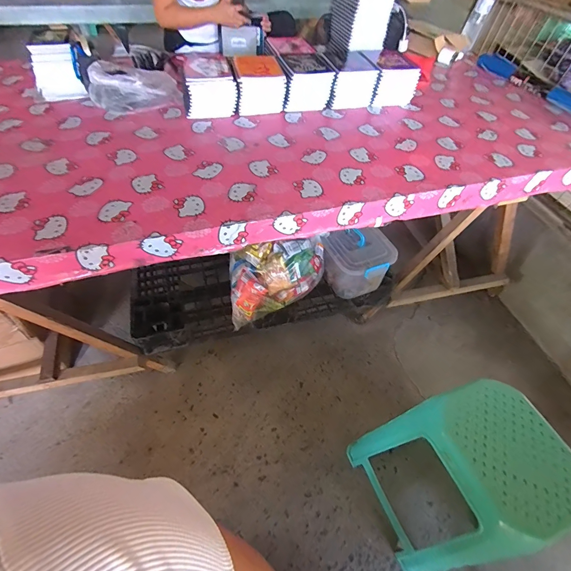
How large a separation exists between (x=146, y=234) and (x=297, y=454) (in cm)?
100.9

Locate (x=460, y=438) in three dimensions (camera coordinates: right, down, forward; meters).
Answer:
(0.409, 0.357, 0.771)

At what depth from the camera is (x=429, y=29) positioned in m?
1.557

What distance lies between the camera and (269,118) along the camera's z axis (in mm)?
1143

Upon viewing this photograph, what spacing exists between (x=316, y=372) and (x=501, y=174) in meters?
1.030

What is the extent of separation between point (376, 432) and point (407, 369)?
48.0 centimetres

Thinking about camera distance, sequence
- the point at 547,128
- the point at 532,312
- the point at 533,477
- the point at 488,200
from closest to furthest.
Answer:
the point at 533,477 < the point at 488,200 < the point at 547,128 < the point at 532,312

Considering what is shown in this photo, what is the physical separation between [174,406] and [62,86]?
4.365 ft

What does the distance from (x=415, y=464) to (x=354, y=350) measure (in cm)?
53.5

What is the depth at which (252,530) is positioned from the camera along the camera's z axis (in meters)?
1.112

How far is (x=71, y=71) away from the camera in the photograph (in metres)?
1.237

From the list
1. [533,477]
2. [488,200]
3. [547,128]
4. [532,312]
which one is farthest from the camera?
[532,312]

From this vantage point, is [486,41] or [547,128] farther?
[486,41]

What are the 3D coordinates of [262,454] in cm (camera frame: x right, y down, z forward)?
(-9.1, 65.8, 126.4)

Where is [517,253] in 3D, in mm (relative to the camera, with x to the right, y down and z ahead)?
(1171, -163, 1688)

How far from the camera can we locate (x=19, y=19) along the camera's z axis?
6.377 feet

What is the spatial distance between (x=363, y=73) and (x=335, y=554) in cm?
164.8

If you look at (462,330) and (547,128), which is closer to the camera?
(547,128)

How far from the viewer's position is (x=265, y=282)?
114.0cm

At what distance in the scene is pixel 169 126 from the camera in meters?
1.076

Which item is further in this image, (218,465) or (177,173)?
(218,465)

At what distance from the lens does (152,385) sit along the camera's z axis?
1389 mm

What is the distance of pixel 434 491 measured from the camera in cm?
126.1
